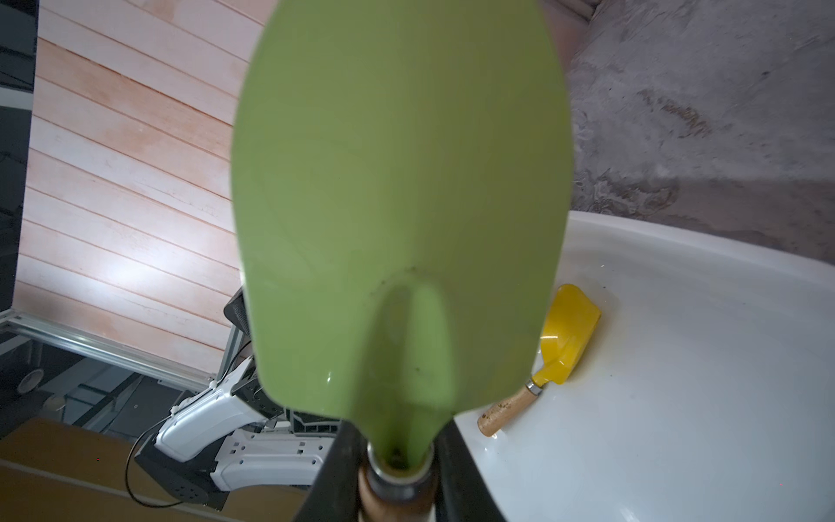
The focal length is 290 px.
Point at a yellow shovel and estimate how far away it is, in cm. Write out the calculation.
Location: (572, 318)
Edges: (510, 420), (585, 295)
Size in the image = √((585 - 510)² + (420 - 295)²) = 146 px
Physical size ≈ 14.7 cm
Depth = focal length × physical size / size in the image = 290 × 14.7 / 146 = 29.2 cm
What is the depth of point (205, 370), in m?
0.718
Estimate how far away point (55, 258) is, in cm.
63.7
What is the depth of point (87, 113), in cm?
57.3
